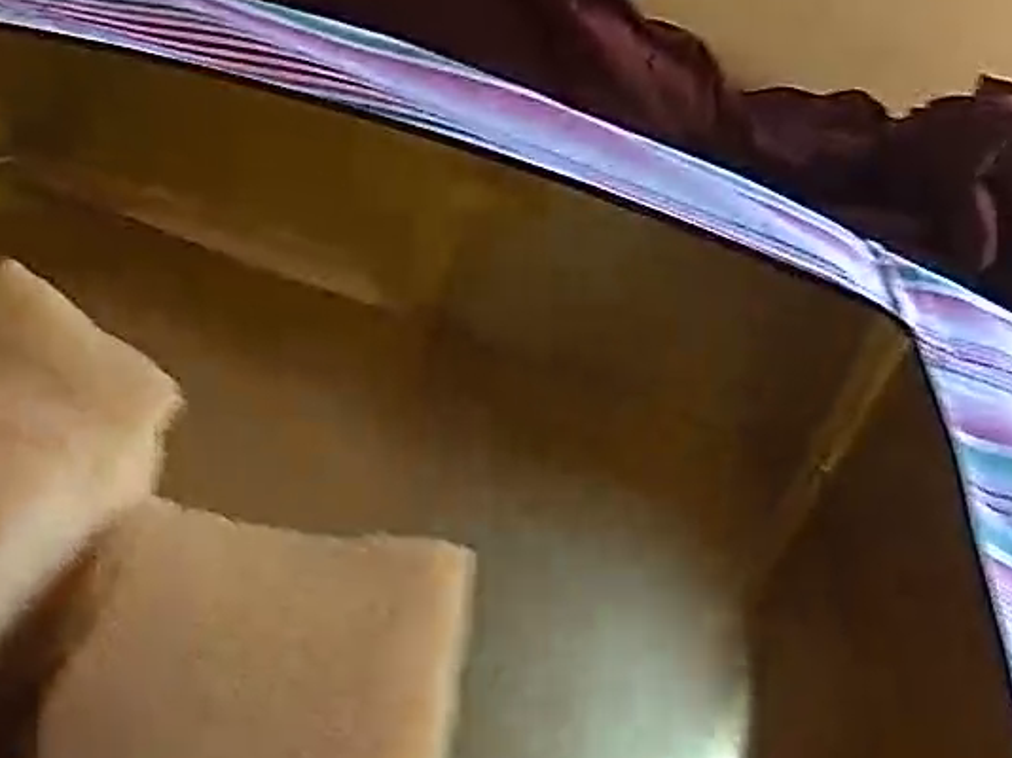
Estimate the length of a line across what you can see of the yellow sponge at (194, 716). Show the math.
Real size ≈ 5.6 cm
Endpoints: (47, 696), (447, 752)
Apparent size = √((447 - 47)² + (752 - 696)²) = 404 px
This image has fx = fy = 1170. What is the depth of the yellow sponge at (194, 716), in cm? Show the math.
Depth = focal length · real size / apparent size = 1170 · 5.6 / 404 = 16.2 cm
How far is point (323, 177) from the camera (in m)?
0.290
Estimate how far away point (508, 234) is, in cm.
28.8
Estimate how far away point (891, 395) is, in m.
0.268
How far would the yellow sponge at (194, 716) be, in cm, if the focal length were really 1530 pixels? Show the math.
Depth = focal length · real size / apparent size = 1530 · 5.6 / 404 = 21.2 cm
